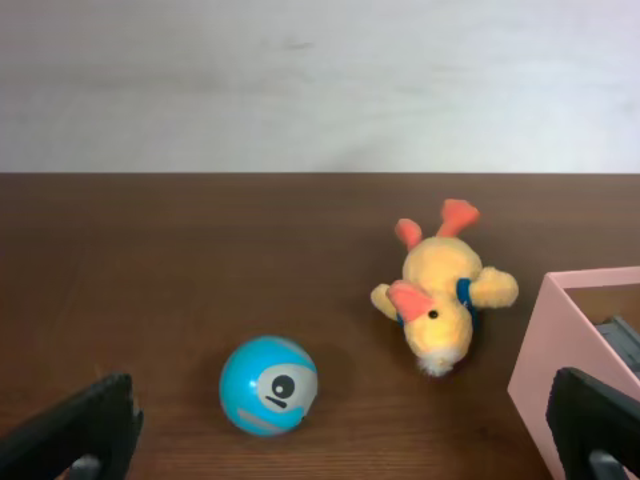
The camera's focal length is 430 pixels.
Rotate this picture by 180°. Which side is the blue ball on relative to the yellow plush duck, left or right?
right
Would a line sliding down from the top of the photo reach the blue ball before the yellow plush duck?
no
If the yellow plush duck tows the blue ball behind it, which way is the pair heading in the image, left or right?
right
